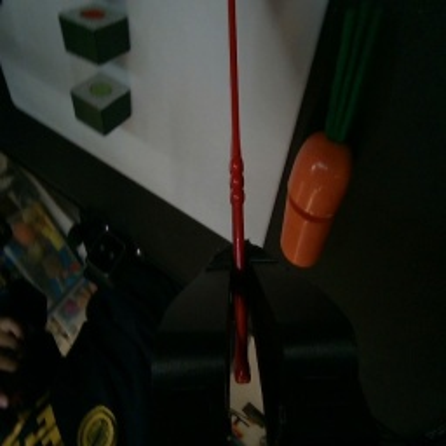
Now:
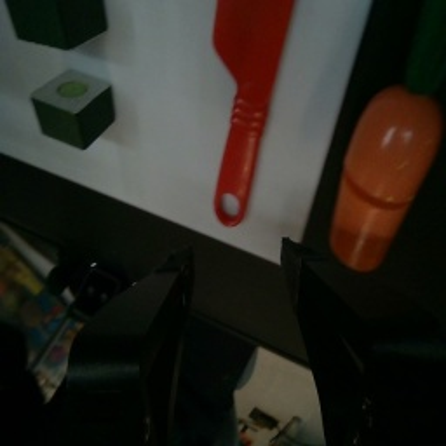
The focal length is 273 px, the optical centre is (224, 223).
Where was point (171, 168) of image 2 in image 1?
[171, 162]
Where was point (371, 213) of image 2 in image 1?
[304, 224]
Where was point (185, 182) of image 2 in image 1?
[181, 175]
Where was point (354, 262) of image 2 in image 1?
[296, 259]
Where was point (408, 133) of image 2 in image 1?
[326, 169]
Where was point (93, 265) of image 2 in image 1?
[106, 228]
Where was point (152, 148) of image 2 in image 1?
[158, 144]
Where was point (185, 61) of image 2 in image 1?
[184, 83]
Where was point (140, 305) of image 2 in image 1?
on the gripper
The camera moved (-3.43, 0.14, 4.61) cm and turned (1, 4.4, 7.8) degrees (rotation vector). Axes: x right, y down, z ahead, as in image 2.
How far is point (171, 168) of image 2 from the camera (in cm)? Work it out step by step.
Same point in image 1: (171, 162)
Lens distortion: small, but non-square pixels can throw off triangulation
Depth by eye ~ 20.9 cm
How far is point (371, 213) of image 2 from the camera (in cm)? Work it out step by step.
Same point in image 1: (304, 224)
Lens distortion: small
Corrected for the turn = (304, 224) rotated by (-1, -4.4, -7.8) degrees = (281, 219)
Parallax in x = 281 - 371 = -90 px
Pixels from centre = 281 - 224 = 57 px
Depth = (focal length * move right - pixels from centre * move ahead) / parallax = (273 * (-3.43) - 57 * 4.61) / (-90) = (-936.39 - 262.77) / (-90) = -1199.16 / (-90) = 13.3 cm
